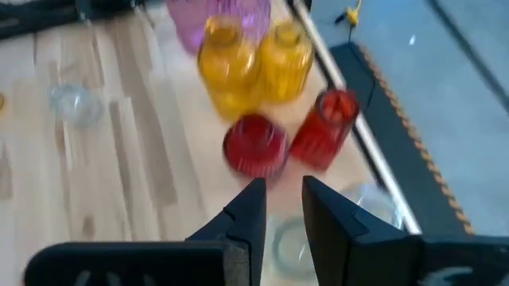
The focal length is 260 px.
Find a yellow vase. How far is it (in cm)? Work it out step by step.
Location: (228, 64)
Edge pixels: (202, 77), (256, 54)
Apparent span = sqrt((256 - 202)^2 + (77 - 54)^2) = 59 px
True span: about 5.7 cm
Distance = focal length * true span / apparent span = 260 * 5.7 / 59 = 25.1 cm
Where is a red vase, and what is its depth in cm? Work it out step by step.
Location: (326, 127)
Edge pixels: (307, 115), (345, 136)
Apparent span = sqrt((345 - 307)^2 + (136 - 115)^2) = 43 px
True span: about 3.9 cm
Distance = focal length * true span / apparent span = 260 * 3.9 / 43 = 23.6 cm
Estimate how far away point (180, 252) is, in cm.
3.5
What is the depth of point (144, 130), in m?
0.481
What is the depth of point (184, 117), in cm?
33.0
